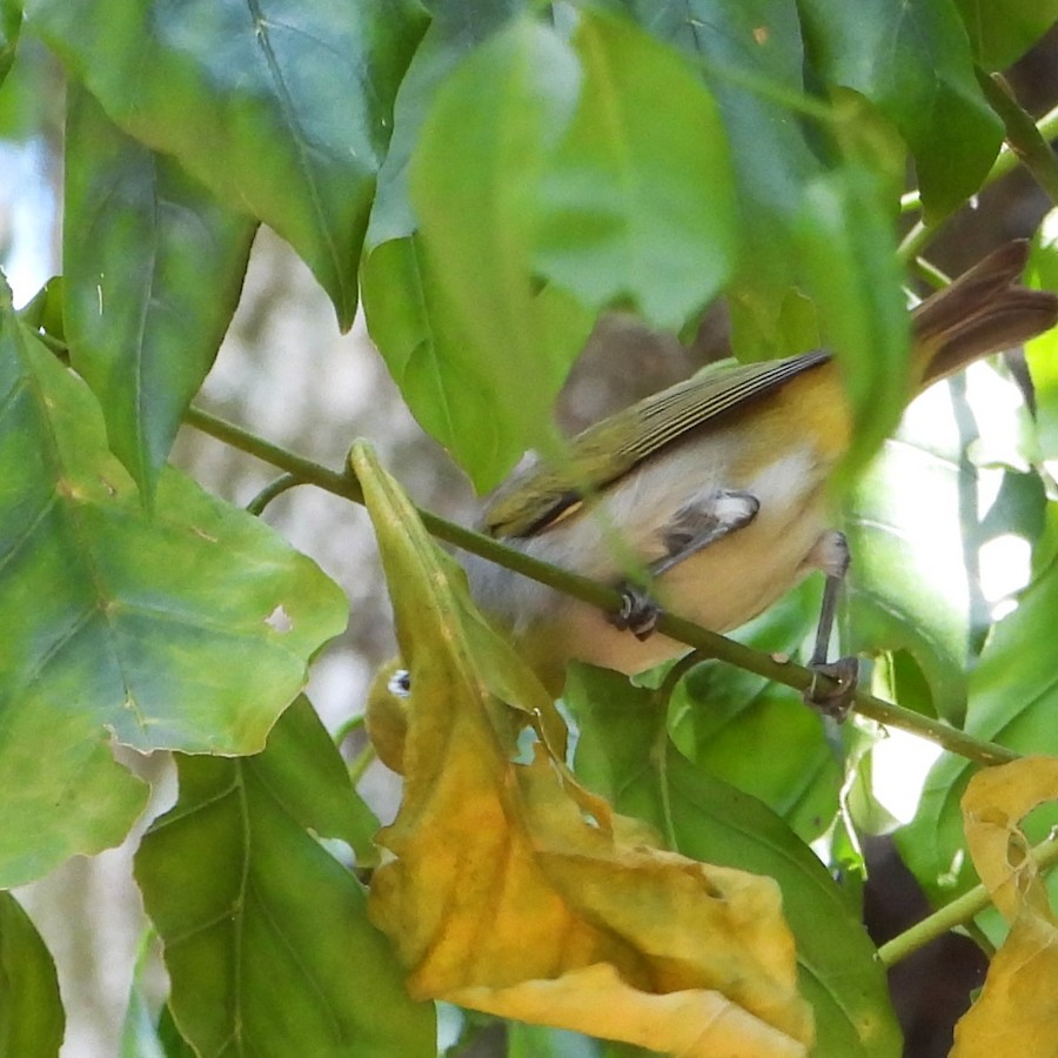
### Give the depth of the bird at (718, 491) relative to the camera. Answer in millimeters. Tell me briefly.
Roughly 343mm.

